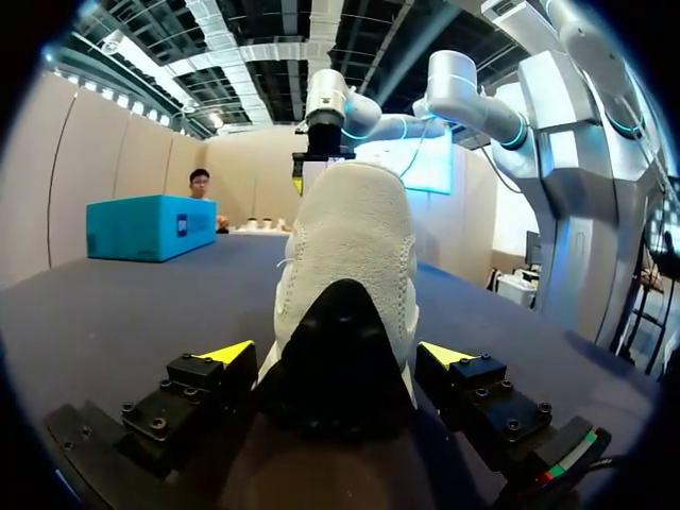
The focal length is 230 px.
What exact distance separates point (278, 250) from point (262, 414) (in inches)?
22.07

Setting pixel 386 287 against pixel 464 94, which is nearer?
pixel 386 287

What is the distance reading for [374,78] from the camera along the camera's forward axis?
4059mm

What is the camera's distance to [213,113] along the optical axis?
4.50 meters

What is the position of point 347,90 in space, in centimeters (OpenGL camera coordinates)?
(2.6, 44.6, -46.9)

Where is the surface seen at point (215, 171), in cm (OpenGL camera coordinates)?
(-149.4, 107.9, -228.6)

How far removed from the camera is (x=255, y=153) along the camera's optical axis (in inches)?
88.61

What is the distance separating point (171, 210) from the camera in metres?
0.39

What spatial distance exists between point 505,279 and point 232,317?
2406mm

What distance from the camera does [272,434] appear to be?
8.3 cm

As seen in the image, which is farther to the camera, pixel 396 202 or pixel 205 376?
pixel 396 202

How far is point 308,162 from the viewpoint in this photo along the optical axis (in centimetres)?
46.8

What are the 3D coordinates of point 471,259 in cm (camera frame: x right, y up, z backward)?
(170.0, 0.7, -251.6)

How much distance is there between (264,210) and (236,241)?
1.76m

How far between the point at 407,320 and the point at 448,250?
262.4 cm

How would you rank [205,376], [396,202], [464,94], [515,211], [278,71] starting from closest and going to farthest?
[205,376]
[396,202]
[464,94]
[515,211]
[278,71]

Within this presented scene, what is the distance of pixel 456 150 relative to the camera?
211.3 centimetres

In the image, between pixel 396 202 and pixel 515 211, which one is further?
pixel 515 211

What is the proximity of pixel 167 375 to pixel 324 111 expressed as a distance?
514 millimetres

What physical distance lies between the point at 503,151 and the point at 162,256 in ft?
3.04

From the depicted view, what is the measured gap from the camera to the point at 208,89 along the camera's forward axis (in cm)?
370.5

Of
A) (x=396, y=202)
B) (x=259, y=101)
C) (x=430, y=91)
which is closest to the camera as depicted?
(x=396, y=202)

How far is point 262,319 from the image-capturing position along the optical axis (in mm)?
209
